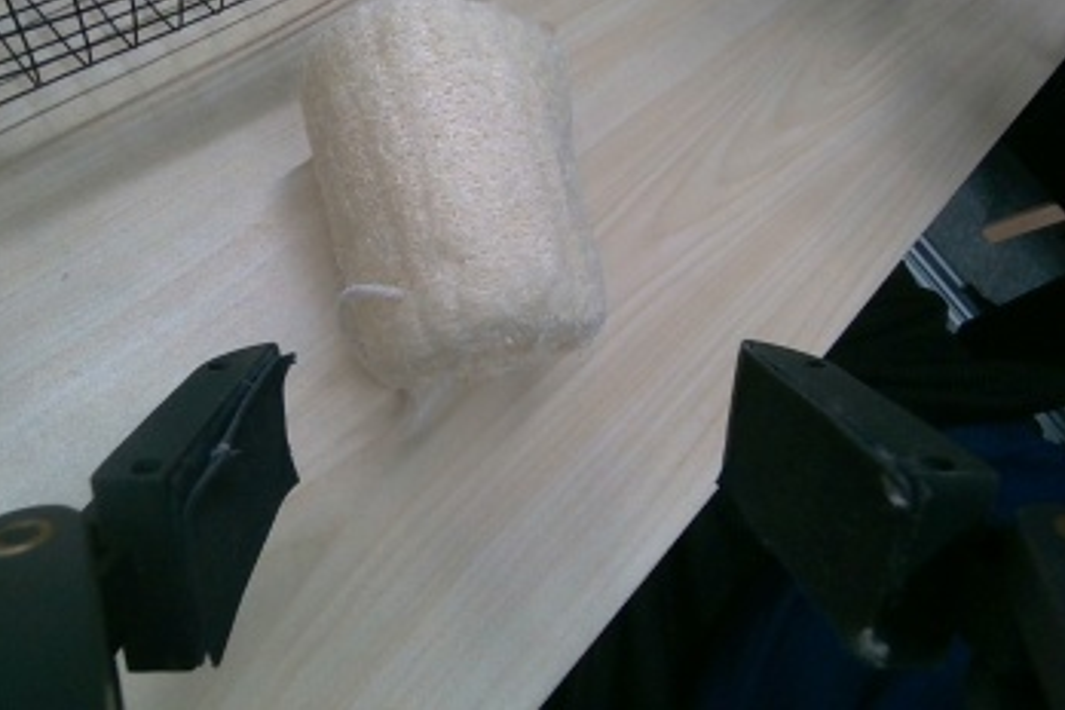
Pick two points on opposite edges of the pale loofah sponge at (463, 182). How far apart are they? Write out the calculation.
Actual span ≈ 5.7 cm
Edges: (328, 208), (574, 161)
Apparent span = √((574 − 328)² + (208 − 161)²) = 250 px
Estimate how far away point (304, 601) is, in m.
0.162
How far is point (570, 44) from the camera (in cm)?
23.3
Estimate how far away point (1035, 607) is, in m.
0.057
